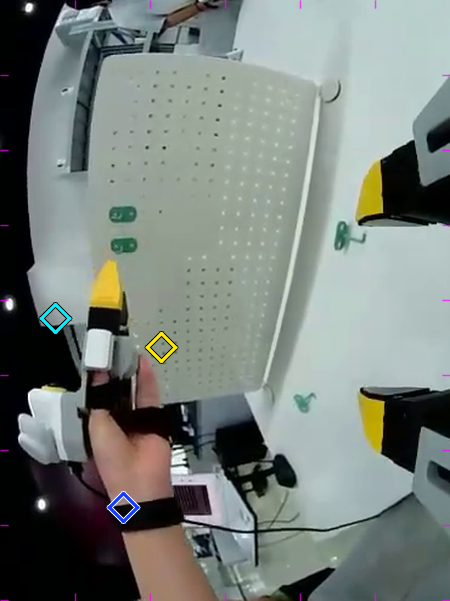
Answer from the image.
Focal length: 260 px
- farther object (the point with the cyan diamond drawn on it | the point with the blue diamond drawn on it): The point with the cyan diamond drawn on it
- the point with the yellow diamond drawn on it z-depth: 51 cm
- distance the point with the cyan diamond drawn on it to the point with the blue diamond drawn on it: 318 cm
